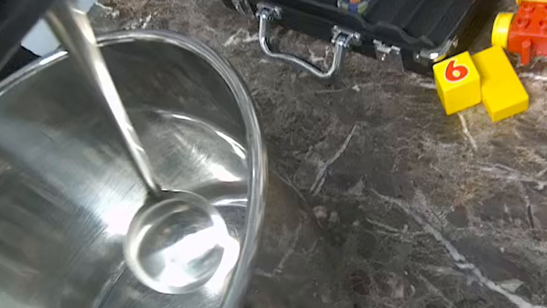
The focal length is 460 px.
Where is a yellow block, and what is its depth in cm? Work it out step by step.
Position in the image: (505, 100)
Opposite edges: (481, 51), (513, 115)
Apparent span = sqrt((513 - 481)^2 + (115 - 51)^2) = 72 px
True span: about 6.0 cm
Distance from the camera = focal length * true span / apparent span = 460 * 6.0 / 72 = 38.3 cm
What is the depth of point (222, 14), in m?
0.534
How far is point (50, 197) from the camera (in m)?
0.322
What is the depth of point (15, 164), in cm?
30.1
